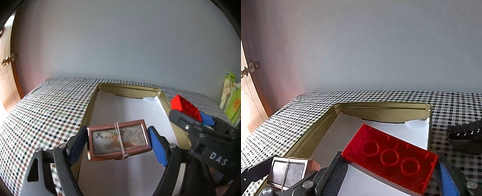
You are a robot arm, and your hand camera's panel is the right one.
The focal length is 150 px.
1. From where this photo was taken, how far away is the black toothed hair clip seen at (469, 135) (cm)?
16.1 cm.
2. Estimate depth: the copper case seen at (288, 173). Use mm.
134 mm.
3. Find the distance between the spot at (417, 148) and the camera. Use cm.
9.6 cm.
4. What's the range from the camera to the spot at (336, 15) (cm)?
43.0 cm.
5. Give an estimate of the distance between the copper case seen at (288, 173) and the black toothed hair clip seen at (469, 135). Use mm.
228 mm.
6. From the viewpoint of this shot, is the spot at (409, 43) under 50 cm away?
Yes.
